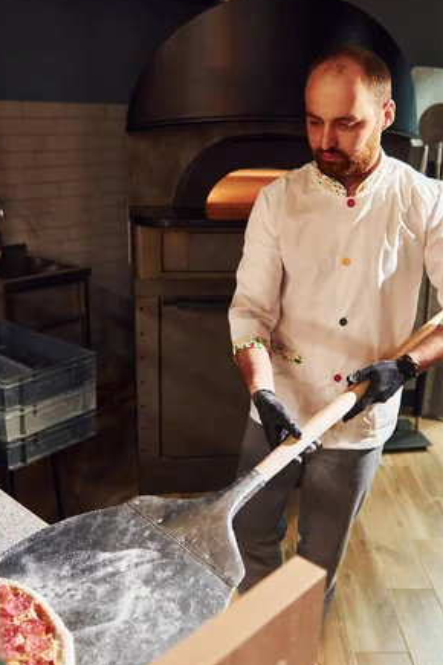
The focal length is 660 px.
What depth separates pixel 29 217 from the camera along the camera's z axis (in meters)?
3.70

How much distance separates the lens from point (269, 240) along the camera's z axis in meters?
1.62

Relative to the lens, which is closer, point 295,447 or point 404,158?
point 295,447

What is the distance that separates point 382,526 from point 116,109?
2785 millimetres

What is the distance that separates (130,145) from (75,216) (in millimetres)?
1517

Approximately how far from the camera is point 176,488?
2.74 meters

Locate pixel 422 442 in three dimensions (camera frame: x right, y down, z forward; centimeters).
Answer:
(97, 53, 320)

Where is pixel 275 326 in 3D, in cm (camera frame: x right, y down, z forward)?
(14, -2, 170)

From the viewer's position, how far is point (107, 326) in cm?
424

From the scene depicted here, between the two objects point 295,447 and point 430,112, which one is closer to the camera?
point 295,447

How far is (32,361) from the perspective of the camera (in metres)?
2.34

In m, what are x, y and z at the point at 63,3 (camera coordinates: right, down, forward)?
(-0.85, -1.76, 3.53)

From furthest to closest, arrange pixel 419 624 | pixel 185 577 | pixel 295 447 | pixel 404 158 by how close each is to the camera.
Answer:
pixel 404 158, pixel 419 624, pixel 295 447, pixel 185 577

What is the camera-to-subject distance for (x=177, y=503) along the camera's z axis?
1.14 metres

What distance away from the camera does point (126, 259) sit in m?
4.28

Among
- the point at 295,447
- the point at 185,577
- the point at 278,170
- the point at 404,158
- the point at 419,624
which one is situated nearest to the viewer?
the point at 185,577

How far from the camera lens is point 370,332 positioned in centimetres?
160

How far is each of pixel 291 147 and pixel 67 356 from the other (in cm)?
128

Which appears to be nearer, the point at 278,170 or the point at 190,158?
the point at 190,158

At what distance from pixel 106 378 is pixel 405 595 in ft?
7.63

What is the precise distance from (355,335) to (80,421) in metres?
0.97

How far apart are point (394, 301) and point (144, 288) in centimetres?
112

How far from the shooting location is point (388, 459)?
3092mm
